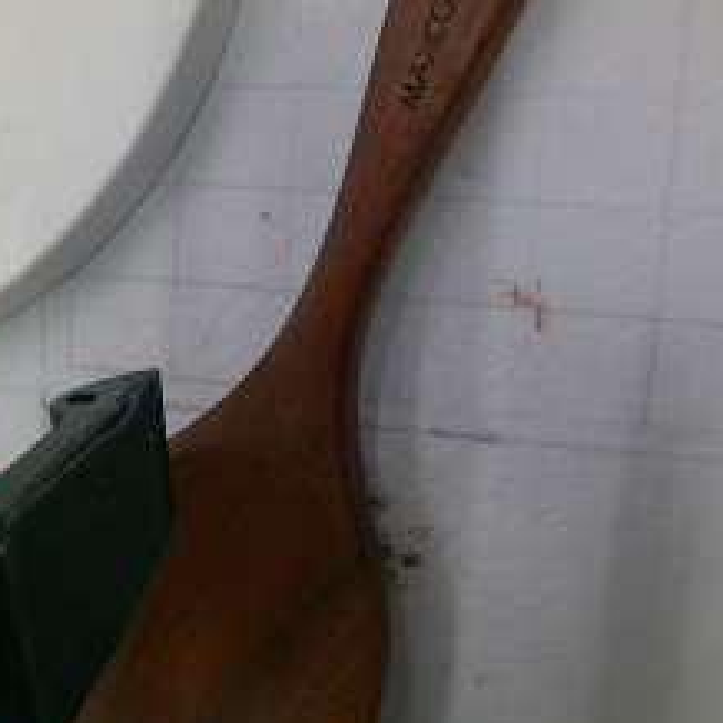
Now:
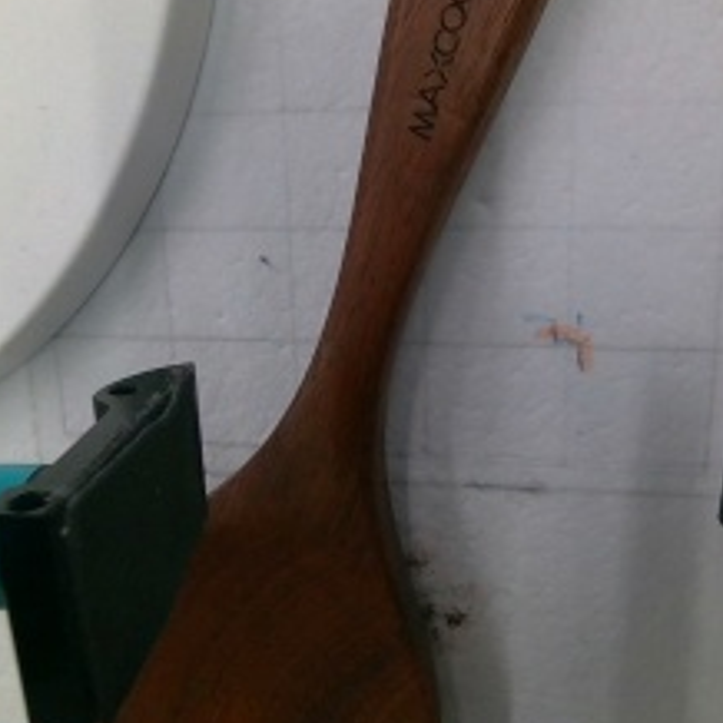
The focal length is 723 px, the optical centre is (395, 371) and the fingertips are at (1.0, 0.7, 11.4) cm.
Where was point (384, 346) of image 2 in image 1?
[363, 291]
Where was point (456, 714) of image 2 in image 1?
[404, 655]
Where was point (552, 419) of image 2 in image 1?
[509, 374]
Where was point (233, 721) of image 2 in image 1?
[196, 648]
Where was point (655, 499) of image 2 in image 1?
[597, 454]
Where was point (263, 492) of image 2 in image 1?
[244, 418]
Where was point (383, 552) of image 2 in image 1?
[350, 492]
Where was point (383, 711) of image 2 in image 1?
[336, 639]
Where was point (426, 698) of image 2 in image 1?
[377, 633]
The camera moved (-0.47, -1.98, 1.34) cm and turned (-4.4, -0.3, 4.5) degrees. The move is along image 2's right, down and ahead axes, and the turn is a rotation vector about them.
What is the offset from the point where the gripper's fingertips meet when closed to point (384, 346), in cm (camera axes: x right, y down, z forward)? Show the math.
Same point in image 1: (363, 291)
Lens distortion: small
Without the rotation = (363, 291) rotated by (4.4, 0.3, -4.5) degrees = (358, 237)
Shift in y = 237 − 346 = -109 px
Pixels from centre = 237 − 371 = -134 px
Depth = (focal length × move down − pixels from centre × move ahead) ÷ shift = (723 × (-1.98) − (-134) × 1.34) ÷ (-109) = (-1431.54 − (-179.56)) ÷ (-109) = -1251.98 ÷ (-109) = 11.5 cm
Right of the camera = (x − centre x) × depth ÷ focal length = (384 − 395) × 11.5 ÷ 723 = -0.2 cm
Down from the camera = (y − centre y) × depth ÷ focal length = (346 − 371) × 11.5 ÷ 723 = -0.4 cm
Offset = (right, down, depth) − fingertips = (-0.2, -0.4, 11.5) − (1.0, 0.7, 11.4) = (-1.2, -1.1, 0.1) cm
Would closing now pinch that exact spot? maybe
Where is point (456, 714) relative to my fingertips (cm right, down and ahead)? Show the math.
Same point in image 1: (404, 655)
Lens distortion: small
Without the rotation = (404, 655) rotated by (4.4, 0.3, -4.5) degrees = (427, 591)
Shift in y = 591 − 714 = -123 px
Pixels from centre = 591 − 371 = 220 px
Depth = (focal length × move down − pixels from centre × move ahead) ÷ shift = (723 × (-1.98) − 220 × 1.34) ÷ (-123) = (-1431.54 − 294.8) ÷ (-123) = -1726.34 ÷ (-123) = 14.0 cm
Right of the camera = (x − centre x) × depth ÷ focal length = (456 − 395) × 14.0 ÷ 723 = 1.2 cm
Down from the camera = (y − centre y) × depth ÷ focal length = (714 − 371) × 14.0 ÷ 723 = 6.6 cm
Offset = (right, down, depth) − fingertips = (1.2, 6.6, 14.0) − (1.0, 0.7, 11.4) = (0.2, 5.9, 2.6) cm
Would closing now pinch that exact spot? no
